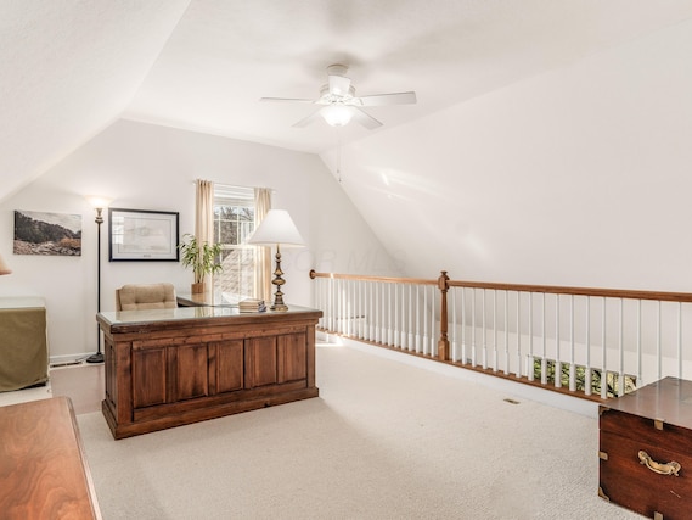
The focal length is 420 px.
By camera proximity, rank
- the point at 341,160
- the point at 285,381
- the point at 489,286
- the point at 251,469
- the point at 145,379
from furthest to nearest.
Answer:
the point at 341,160 → the point at 489,286 → the point at 285,381 → the point at 145,379 → the point at 251,469

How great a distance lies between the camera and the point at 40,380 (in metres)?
3.73

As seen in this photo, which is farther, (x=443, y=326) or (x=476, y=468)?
(x=443, y=326)

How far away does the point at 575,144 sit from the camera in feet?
13.3

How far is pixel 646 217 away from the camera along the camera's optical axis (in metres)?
4.11

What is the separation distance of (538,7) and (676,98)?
1.41 meters

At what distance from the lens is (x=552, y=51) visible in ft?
11.0

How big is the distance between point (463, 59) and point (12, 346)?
461 cm

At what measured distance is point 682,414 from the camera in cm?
202

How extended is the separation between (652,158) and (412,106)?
226 cm

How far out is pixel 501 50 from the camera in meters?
3.33

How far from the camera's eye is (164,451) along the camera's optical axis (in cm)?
250

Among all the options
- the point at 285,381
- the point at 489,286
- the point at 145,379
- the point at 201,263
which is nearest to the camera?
the point at 145,379

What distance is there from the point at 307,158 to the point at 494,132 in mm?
3075

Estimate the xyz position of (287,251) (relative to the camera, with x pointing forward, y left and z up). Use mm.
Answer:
(6419, 912, 131)

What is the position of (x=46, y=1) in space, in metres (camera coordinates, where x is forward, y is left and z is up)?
(1.30, 0.96, 0.83)

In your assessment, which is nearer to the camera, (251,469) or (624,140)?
(251,469)

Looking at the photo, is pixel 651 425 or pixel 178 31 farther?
pixel 178 31

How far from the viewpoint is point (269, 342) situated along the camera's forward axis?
3285 millimetres

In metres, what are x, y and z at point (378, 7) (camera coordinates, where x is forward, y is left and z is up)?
(2.76, -0.21, 1.66)

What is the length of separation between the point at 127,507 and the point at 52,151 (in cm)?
310

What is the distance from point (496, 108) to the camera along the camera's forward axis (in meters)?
4.30

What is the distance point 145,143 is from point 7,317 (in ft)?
8.36
